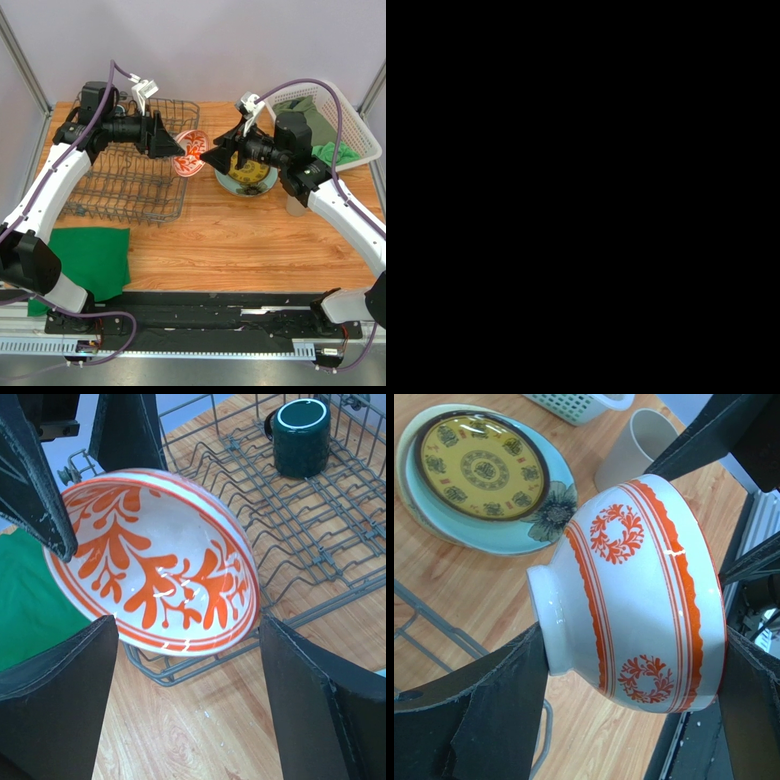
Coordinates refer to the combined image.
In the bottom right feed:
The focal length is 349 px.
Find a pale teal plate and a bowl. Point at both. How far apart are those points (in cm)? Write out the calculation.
Pale teal plate: at (553, 522), depth ≈ 45.3 cm
Bowl: at (633, 595), depth ≈ 11.9 cm
Offset across the image ≈ 13.9 cm
Depth offset = 45.3 - 11.9 = 33.4 cm
Straight-line distance = sqrt(offset across the image^2 + depth offset^2) = sqrt(13.9^2 + 33.4^2) = 36.2 cm
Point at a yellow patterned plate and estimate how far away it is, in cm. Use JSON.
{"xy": [480, 466], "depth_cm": 42.2}
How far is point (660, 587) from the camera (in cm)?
11.9
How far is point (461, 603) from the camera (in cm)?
39.5
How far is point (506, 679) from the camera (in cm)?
9.5
